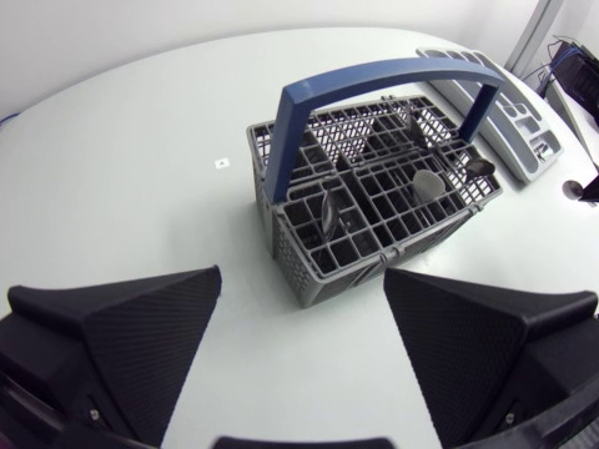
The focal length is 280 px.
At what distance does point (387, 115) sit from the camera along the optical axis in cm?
25.7

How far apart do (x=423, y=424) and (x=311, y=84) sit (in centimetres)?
33.4

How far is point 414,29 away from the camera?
0.690 metres

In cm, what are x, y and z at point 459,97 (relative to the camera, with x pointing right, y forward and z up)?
(31.3, 44.6, 24.1)

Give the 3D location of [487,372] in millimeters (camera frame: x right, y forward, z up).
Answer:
(45, 50, -37)

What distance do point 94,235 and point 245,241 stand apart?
20.2 centimetres

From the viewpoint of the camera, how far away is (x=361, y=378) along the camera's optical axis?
25.5 cm

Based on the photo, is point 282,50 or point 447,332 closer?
point 447,332

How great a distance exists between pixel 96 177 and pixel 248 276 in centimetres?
27.1

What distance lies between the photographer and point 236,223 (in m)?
0.322

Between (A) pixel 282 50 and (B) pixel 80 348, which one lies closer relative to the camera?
(B) pixel 80 348

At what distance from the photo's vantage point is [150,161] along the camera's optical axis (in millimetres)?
351

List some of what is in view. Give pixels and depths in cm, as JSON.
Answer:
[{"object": "basket", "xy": [371, 187], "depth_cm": 22.3}]

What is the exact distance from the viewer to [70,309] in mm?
44

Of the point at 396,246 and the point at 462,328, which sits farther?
the point at 396,246

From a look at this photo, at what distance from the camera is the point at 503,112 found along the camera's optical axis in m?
0.431

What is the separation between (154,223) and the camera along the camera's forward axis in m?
0.310

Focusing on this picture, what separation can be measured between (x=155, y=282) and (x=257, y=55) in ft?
1.802
